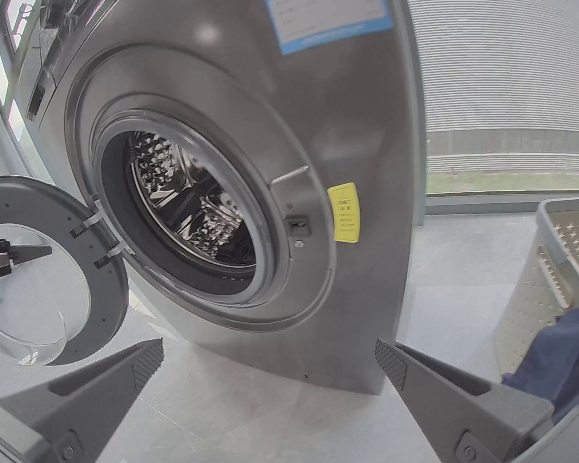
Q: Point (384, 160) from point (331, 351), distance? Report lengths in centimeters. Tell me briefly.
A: Straight-line distance, point (384, 160) to point (331, 351): 30.5 centimeters.
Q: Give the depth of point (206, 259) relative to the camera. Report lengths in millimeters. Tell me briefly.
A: From the lens, point (206, 259) is about 444 millimeters away.
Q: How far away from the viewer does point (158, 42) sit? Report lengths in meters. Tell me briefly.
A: From where the picture was taken, point (158, 42) is about 0.129 meters away.
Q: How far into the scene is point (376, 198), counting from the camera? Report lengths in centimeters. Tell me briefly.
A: The camera sees point (376, 198) at a depth of 16.3 centimeters.
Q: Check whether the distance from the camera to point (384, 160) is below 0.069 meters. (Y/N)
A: N
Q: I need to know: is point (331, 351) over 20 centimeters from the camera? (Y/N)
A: Y
